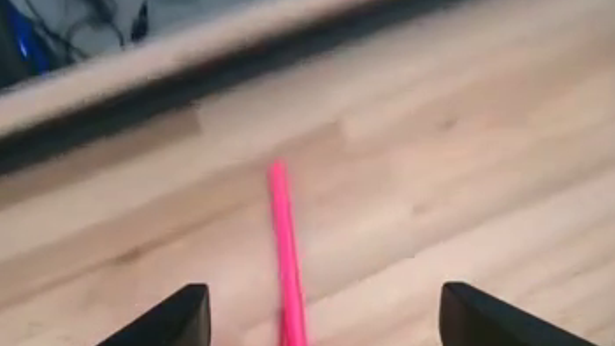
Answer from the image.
[request] Can you tell me whether the pink marker near (290, 280) or pixel (74, 34) is closer to the camera?
1: pixel (74, 34)
2: the pink marker near (290, 280)
[reply] 2
[request] Does the camera see pixel (520, 290) from a shorter distance than pixel (14, 173)?
1: Yes
2: No
[reply] 2
[request] Is pixel (209, 141) out past 0.2 m from the camera?
1: No
2: Yes
[reply] 2
[request] the depth at pixel (9, 309)?
1: 0.30 m
2: 0.16 m
[reply] 1
[request] What's the distance to pixel (108, 252) from the camera position?
1: 0.09 m
2: 0.17 m
3: 0.05 m
4: 0.31 m
[reply] 4
[request] Tell me the distance from the viewpoint to pixel (241, 192).
1: 0.20 m
2: 0.55 m
3: 0.33 m
[reply] 3
[request] Measure the straight-line distance from the pink marker near (290, 280) to pixel (108, 252).
1: 0.16 m
2: 0.23 m
3: 0.10 m
[reply] 3
